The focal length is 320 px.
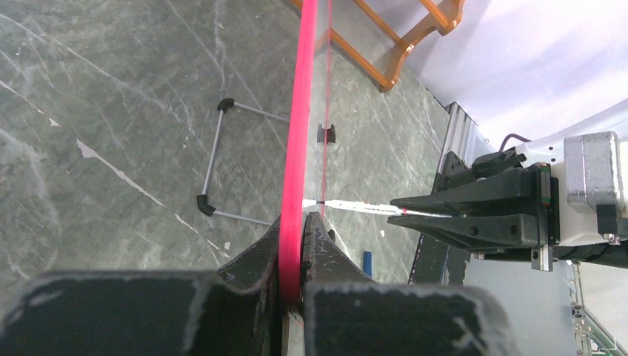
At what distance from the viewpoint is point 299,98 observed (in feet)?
0.350

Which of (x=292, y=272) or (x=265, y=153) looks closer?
(x=292, y=272)

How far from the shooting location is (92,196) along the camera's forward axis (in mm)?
288

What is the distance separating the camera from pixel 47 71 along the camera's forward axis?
303mm

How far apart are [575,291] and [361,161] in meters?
0.738

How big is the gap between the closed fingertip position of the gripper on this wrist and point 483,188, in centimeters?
18.1

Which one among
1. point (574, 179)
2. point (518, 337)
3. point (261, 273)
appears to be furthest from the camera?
point (518, 337)

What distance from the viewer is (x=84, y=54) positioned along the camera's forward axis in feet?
1.074

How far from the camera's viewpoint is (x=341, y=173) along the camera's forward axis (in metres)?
0.481

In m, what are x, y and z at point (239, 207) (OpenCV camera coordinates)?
(-0.084, 0.031, 0.367)

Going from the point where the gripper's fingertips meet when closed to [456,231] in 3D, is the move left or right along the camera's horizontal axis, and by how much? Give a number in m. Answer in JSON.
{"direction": "right", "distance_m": 0.127}

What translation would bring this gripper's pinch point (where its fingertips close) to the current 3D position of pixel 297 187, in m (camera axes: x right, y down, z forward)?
(0.001, -0.015, -0.053)

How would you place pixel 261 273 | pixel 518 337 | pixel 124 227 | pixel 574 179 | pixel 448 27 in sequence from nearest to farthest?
pixel 261 273 < pixel 574 179 < pixel 124 227 < pixel 448 27 < pixel 518 337

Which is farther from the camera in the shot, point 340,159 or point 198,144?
point 340,159

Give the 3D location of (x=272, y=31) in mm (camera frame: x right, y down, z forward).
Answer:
(-63, -235, 504)

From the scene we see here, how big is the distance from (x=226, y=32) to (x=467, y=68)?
0.562 metres

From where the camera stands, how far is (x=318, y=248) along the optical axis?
0.098 meters

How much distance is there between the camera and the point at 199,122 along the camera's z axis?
0.375m

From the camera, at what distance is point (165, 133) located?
347 mm

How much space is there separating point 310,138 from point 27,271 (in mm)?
275

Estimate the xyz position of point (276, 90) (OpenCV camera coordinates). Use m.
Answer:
(-0.053, -0.131, 0.464)

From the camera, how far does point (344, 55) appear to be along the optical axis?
1.964 ft

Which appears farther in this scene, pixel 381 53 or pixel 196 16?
pixel 381 53

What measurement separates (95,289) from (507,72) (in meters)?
0.853

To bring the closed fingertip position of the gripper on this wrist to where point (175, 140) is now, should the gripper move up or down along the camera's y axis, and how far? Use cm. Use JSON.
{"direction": "up", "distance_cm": 6.1}

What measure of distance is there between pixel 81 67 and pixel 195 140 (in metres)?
0.130

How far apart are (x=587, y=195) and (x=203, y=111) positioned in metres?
0.364
